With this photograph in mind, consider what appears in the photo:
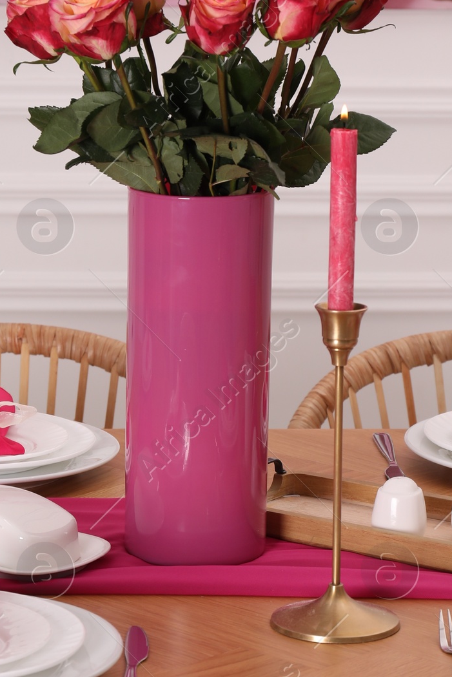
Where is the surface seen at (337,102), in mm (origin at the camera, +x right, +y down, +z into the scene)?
(212, -448, 2720)

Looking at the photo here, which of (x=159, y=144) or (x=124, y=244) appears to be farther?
(x=124, y=244)

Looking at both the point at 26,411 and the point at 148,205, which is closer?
the point at 148,205

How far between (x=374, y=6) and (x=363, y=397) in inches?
61.9

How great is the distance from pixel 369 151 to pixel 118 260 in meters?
1.48

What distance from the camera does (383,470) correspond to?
1571mm

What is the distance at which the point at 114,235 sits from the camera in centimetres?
270

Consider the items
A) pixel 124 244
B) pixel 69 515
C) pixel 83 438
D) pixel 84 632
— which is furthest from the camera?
pixel 124 244

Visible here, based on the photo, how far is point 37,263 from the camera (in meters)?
2.70

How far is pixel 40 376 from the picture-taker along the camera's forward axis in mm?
2702

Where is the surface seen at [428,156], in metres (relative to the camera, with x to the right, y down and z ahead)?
(0.39, -0.35, 2.74)

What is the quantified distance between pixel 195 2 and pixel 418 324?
1.72 metres

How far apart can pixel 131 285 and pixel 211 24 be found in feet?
0.90

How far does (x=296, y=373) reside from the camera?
2.78 metres

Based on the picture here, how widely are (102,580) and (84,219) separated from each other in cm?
152

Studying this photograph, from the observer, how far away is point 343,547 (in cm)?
136

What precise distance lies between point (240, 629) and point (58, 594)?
168mm

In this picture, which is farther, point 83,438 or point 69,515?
point 83,438

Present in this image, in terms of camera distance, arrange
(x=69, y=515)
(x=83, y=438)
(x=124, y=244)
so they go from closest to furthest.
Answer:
(x=69, y=515), (x=83, y=438), (x=124, y=244)

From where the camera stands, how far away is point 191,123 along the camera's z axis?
126cm

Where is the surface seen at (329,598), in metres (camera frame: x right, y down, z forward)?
(0.09, 0.22, 1.18)

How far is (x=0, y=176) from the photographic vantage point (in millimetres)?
2677

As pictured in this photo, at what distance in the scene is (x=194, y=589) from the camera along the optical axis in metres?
1.26
